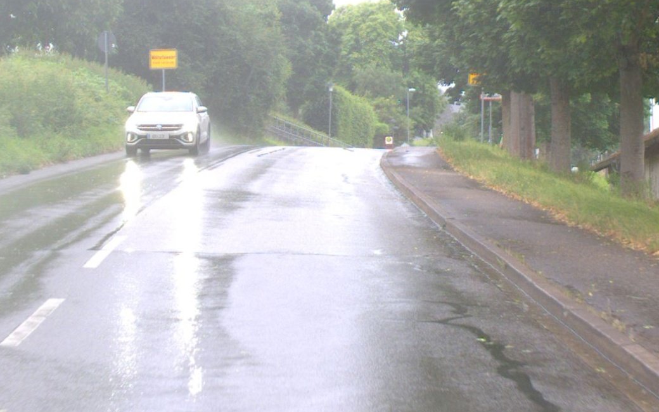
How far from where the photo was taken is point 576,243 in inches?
855

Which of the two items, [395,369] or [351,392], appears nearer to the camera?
[351,392]

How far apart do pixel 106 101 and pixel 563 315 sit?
1647 inches

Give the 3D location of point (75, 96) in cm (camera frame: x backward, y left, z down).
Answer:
(-5194, 609, -261)

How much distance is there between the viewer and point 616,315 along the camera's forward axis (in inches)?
575

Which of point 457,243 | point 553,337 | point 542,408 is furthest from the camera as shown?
point 457,243

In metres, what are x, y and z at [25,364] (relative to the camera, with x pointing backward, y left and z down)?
(-12.30, 1.72, 0.89)

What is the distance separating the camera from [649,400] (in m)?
11.4

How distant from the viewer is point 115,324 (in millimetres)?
14593

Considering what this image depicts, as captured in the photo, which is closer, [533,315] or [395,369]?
[395,369]

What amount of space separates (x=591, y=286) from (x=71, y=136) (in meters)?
31.6

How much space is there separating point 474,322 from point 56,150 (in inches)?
1185

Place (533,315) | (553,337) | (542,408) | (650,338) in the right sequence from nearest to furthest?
(542,408) → (650,338) → (553,337) → (533,315)

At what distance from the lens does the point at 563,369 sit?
500 inches

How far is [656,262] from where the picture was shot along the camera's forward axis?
18.8 metres

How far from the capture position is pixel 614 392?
11.7m

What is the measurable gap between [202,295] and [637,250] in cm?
5282

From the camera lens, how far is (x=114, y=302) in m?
16.2

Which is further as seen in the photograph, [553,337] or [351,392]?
[553,337]

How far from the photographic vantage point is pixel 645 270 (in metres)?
18.0

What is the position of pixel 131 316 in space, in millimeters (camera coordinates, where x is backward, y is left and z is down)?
(-14998, 1368, 757)

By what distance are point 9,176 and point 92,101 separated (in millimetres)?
15487

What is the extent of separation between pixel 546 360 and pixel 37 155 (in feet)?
96.4
